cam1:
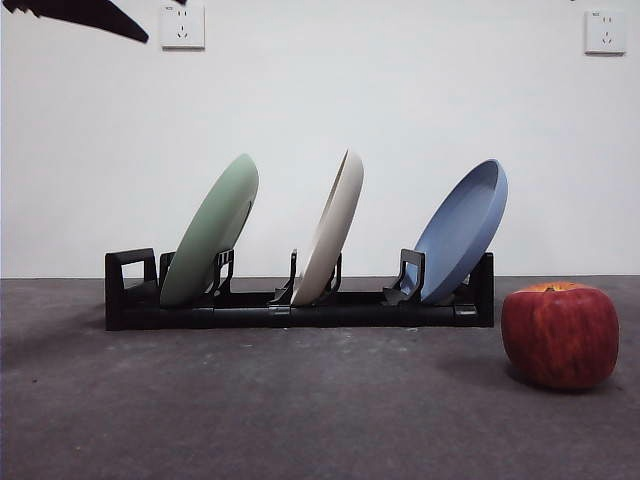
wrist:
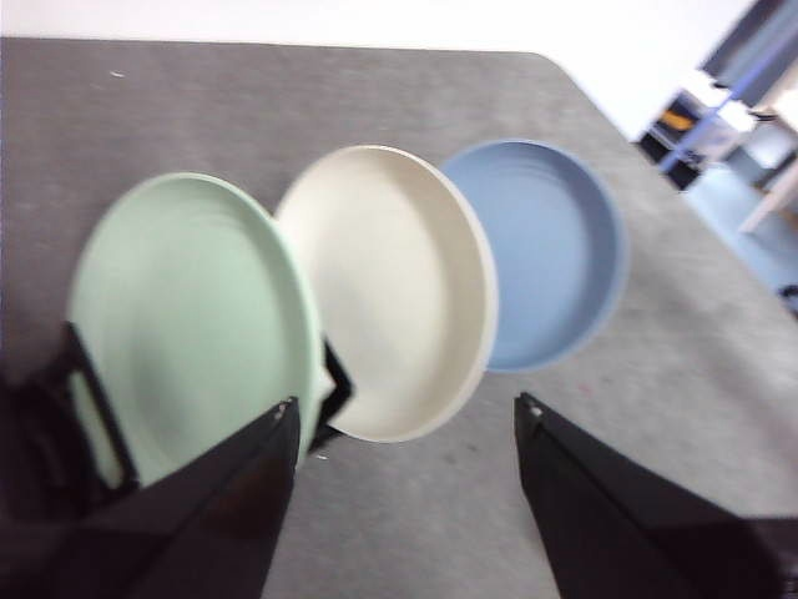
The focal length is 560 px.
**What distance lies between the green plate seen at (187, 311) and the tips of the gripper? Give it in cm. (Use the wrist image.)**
25.7 centimeters

